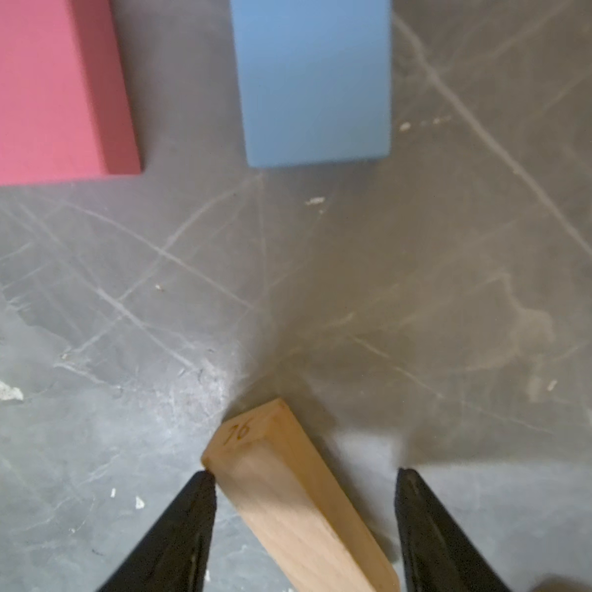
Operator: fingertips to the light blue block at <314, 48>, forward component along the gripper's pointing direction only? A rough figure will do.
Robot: ~1 centimetre
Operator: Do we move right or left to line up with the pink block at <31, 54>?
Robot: left
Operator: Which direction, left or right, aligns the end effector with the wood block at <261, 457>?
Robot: left
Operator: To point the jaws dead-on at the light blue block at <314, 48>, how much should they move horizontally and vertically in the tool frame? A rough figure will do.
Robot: 0 centimetres right, 10 centimetres up
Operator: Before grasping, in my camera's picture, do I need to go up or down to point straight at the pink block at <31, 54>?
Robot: up
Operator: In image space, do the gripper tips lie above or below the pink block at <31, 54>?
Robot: below
